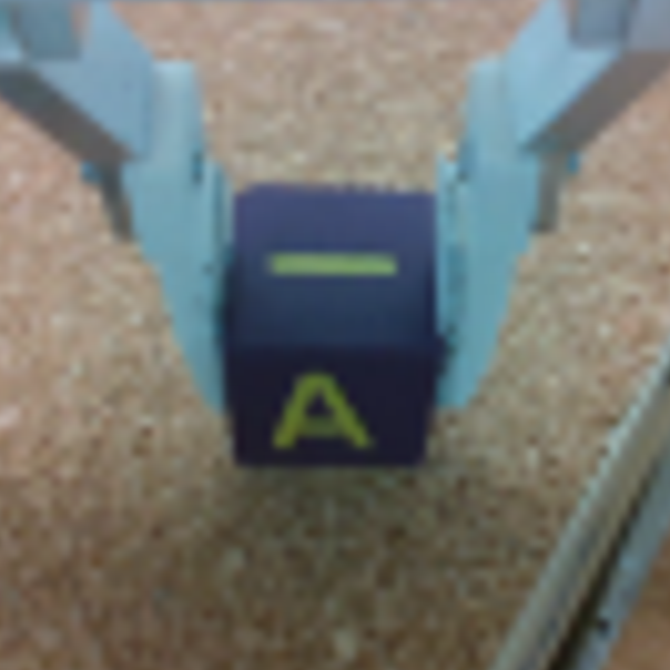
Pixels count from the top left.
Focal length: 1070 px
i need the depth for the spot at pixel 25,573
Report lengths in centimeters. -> Around 19.6 centimeters.
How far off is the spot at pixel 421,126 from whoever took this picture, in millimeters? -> About 286 millimeters from the camera.
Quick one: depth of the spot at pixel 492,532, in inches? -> Close to 8.0 inches.
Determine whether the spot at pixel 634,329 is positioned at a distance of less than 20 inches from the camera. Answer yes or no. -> Yes.
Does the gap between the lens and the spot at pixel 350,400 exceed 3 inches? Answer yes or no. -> Yes.
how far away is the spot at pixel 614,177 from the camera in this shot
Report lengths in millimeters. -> It's about 273 millimeters away.
